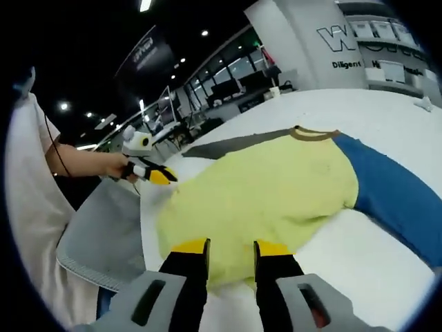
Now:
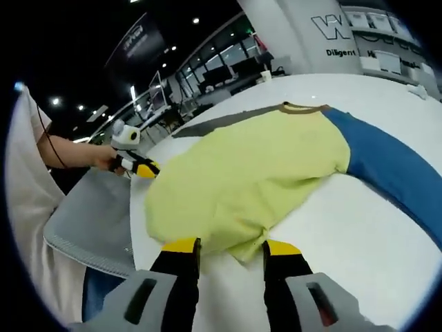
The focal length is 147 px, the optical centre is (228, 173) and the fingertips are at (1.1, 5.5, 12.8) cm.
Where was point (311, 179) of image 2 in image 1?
[321, 217]
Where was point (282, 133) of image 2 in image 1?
[294, 164]
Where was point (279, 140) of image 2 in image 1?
[291, 172]
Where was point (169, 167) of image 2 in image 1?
[182, 191]
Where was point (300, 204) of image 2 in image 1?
[311, 240]
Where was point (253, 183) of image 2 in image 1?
[265, 216]
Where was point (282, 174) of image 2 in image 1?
[292, 208]
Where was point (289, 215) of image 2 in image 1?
[300, 249]
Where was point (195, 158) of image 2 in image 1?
[207, 185]
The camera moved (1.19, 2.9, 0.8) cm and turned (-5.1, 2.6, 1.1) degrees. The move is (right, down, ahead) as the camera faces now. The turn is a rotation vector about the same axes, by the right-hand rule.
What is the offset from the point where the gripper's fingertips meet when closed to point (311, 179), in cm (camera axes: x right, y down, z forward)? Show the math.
Same point in image 1: (321, 217)
Lens distortion: too large to triangulate
Depth: about 14.8 cm
Right of the camera: about 9.4 cm
Down from the camera: about 0.7 cm
From the fingertips = (right, down, depth) - fingertips = (9.4, 0.7, 14.8) - (1.1, 5.5, 12.8) = (8.3, -4.8, 2.0) cm
Between the fingers? no
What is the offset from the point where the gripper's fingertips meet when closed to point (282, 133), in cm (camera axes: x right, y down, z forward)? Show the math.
Same point in image 1: (294, 164)
Lens distortion: too large to triangulate
Depth: about 24.6 cm
Right of the camera: about 9.6 cm
Down from the camera: about -7.2 cm
From the fingertips = (right, down, depth) - fingertips = (9.6, -7.2, 24.6) - (1.1, 5.5, 12.8) = (8.5, -12.7, 11.8) cm
Between the fingers? no
